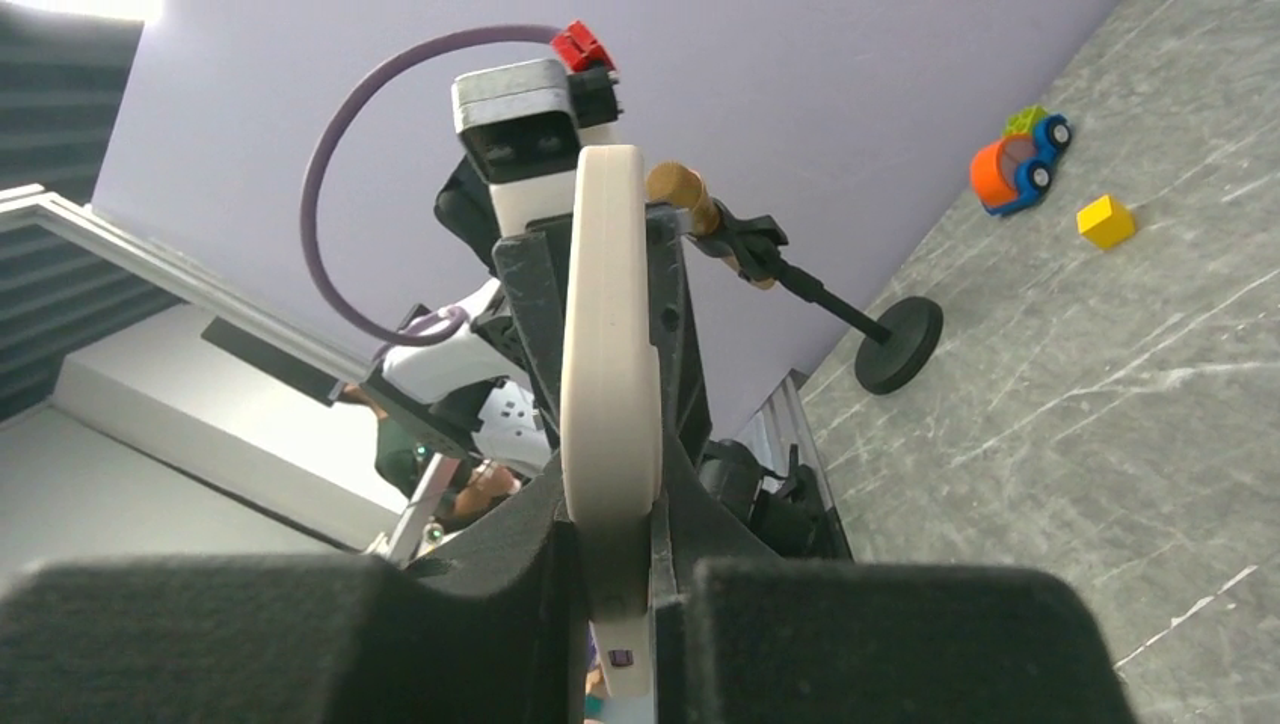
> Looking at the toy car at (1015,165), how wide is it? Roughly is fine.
About 63 mm
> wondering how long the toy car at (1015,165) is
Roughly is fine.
About 90 mm
